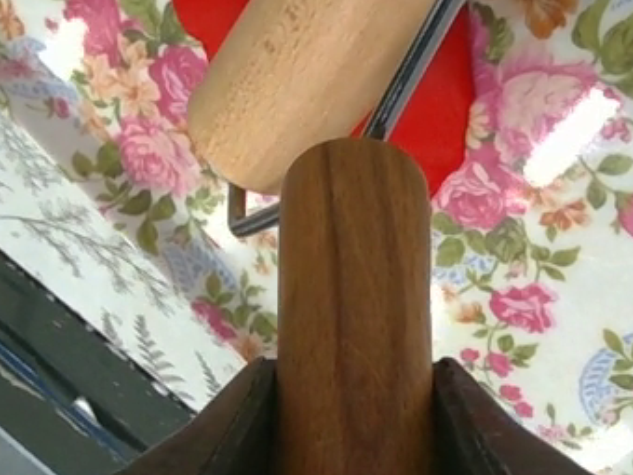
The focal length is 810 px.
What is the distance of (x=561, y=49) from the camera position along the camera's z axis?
0.203 meters

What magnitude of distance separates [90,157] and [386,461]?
0.221m

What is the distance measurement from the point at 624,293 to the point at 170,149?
0.518 ft

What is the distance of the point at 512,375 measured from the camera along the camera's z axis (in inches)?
10.17

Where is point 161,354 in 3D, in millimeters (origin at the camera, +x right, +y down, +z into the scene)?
(-66, 51, 348)

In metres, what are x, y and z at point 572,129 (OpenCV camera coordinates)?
(0.068, -0.028, 0.211)

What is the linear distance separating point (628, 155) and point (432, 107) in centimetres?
5.3

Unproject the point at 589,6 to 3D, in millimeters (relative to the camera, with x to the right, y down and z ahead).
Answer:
(67, -56, 195)

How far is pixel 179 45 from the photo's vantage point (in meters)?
0.261

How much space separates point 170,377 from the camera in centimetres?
35.2

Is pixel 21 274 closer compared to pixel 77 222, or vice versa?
pixel 77 222

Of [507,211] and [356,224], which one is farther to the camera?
[507,211]

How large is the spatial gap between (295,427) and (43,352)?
0.994ft

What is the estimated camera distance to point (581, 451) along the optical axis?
0.260 meters

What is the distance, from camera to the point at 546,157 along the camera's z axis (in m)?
0.218

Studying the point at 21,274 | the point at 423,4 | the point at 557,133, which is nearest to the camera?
the point at 423,4

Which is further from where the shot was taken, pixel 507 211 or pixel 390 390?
pixel 507 211

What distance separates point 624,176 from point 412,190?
97 mm

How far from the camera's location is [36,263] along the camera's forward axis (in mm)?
358

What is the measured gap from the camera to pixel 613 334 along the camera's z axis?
0.234 metres

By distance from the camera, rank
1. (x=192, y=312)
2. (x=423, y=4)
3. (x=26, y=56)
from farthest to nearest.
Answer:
(x=192, y=312)
(x=26, y=56)
(x=423, y=4)

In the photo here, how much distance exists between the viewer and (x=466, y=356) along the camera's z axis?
0.264 m
